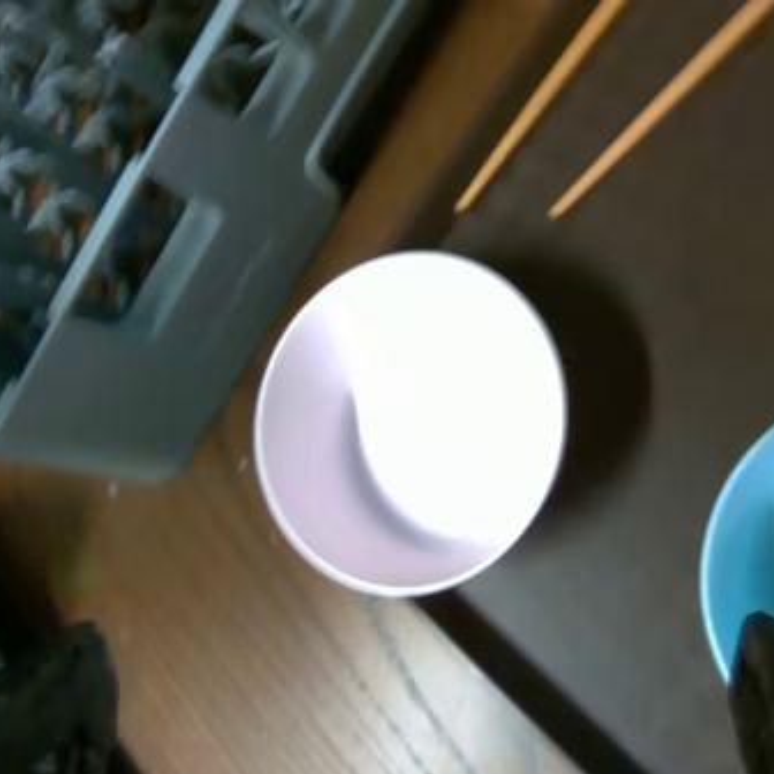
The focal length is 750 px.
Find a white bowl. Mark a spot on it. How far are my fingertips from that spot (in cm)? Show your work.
Where the fingertips would meet: at (406, 686), depth ≈ 9.5 cm
White bowl: at (411, 406), depth ≈ 30.3 cm
Forward = object depth − fingertip depth = 30.3 − 9.5 = 20.8 cm
Right of the fingertips ≈ 0.1 cm
Down from the fingertips ≈ -3.7 cm
Total distance = √(forward² + right² + down²) = √(20.8² + 0.1² + (-3.7)²) = 21.1 cm
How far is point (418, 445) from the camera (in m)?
0.301
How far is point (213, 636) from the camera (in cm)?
34.2
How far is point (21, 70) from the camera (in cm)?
43.5
